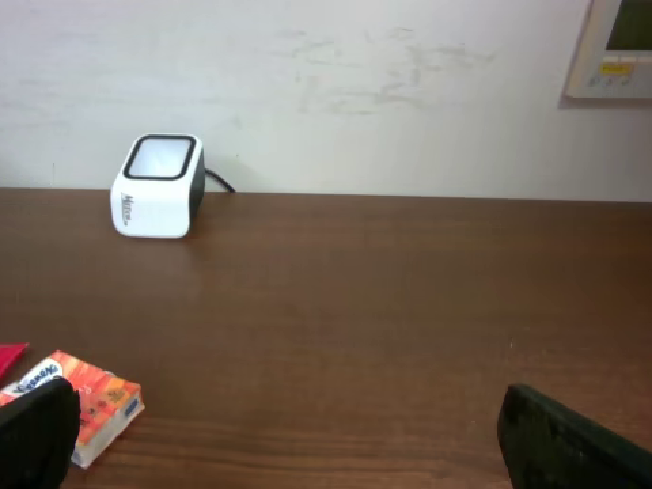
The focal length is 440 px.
Is the camera more than 30 cm away from the spot at pixel (200, 40)? Write 1 for yes and 0 for no.
1
Is the camera more than 100 cm away from the spot at pixel (56, 160)? Write 1 for yes and 0 for no.
0
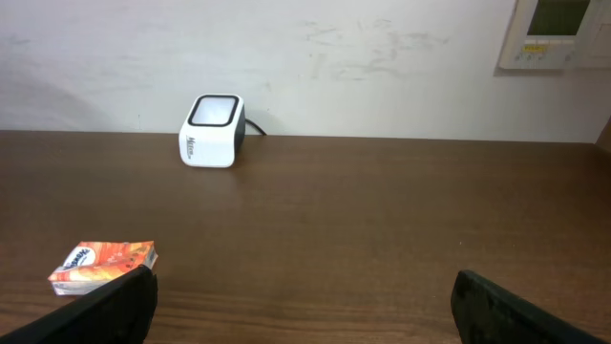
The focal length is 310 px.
Is the camera more than 30 cm away from the spot at pixel (395, 41)? Write 1 for yes and 0 for no.
1
Is the camera more than 30 cm away from the spot at pixel (179, 42)? Write 1 for yes and 0 for no.
1
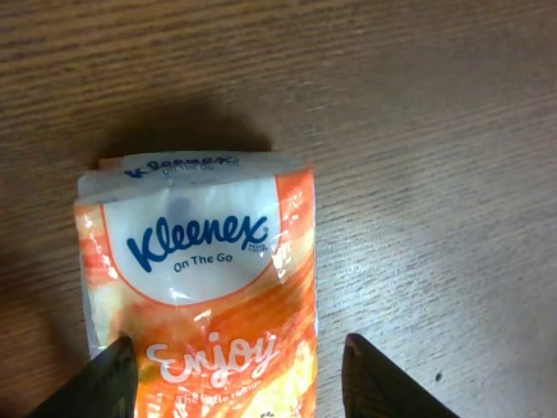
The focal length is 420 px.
Is the camera more than 30 cm away from the spot at pixel (419, 235)? Write 1 for yes and 0 for no.
0
Is the camera more than 6.2 cm away from the spot at pixel (234, 136)? Write 1 for yes and 0 for no.
1
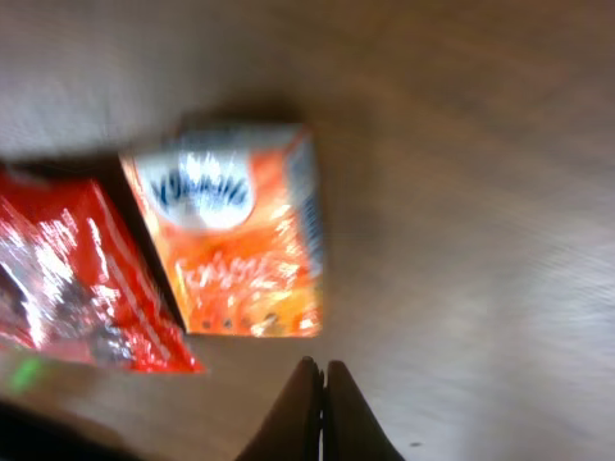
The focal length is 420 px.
Is the camera more than 3.2 cm away from the spot at pixel (288, 405)? Write 1 for yes and 0 for no.
1
Is the camera more than 23 cm away from the spot at pixel (64, 67)? Write 1 for yes and 0 for no.
0
